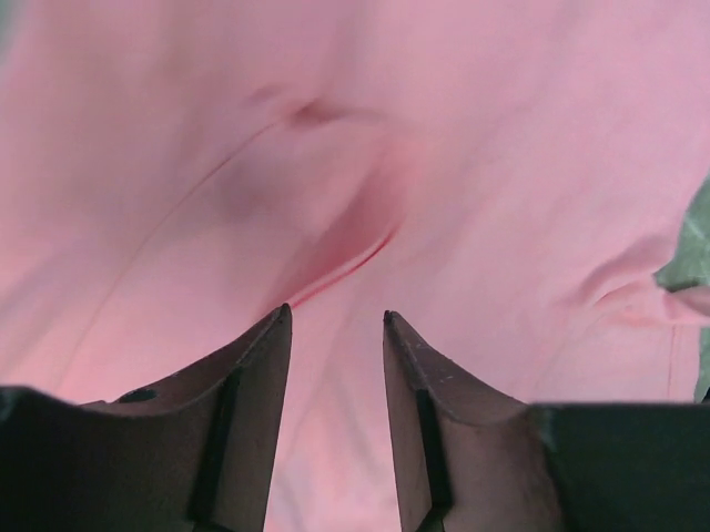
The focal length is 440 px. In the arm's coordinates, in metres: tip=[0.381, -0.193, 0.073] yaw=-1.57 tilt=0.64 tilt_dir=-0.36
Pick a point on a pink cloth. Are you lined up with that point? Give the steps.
Pink cloth: pixel (482, 169)
Spot straight below the gripper: (309, 271)
Offset right in the picture: about 0.086 m
Offset up in the picture: about 0.047 m
Picture right, in the arm's axes = (cos(yaw), sin(yaw)) = (cos(-1.57), sin(-1.57)) = (0.001, -1.000)
Picture up, in the arm's axes = (-sin(yaw), cos(yaw)) = (1.000, 0.001)
Move = offset right * picture right + offset up * picture up = 0.086 * (0.001, -1.000) + 0.047 * (1.000, 0.001) = (0.047, -0.086) m
Target = tip + move = (0.381, -0.193) + (0.047, -0.086) = (0.428, -0.279) m
Distance to move = sqrt(0.047^2 + (-0.086)^2) = 0.098 m
Lined up (within 0.02 m)? 0.098 >= 0.02, so no
